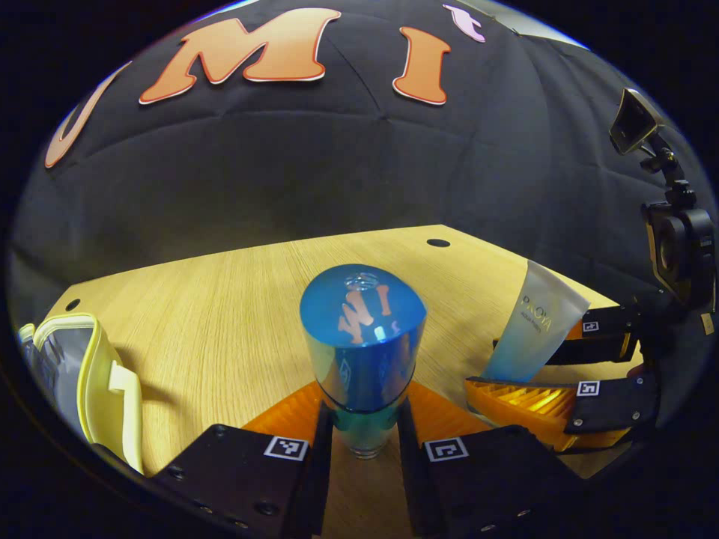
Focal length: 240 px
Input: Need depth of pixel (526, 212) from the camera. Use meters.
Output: 0.625 m
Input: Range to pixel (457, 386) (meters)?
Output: 0.178 m
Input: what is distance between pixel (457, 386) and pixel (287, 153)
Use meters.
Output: 0.505 m
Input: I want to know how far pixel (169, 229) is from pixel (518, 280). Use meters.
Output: 0.702 m
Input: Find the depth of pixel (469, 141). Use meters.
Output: 0.551 m
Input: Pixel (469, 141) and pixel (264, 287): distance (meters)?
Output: 0.682 m
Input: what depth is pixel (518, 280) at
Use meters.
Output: 0.371 m
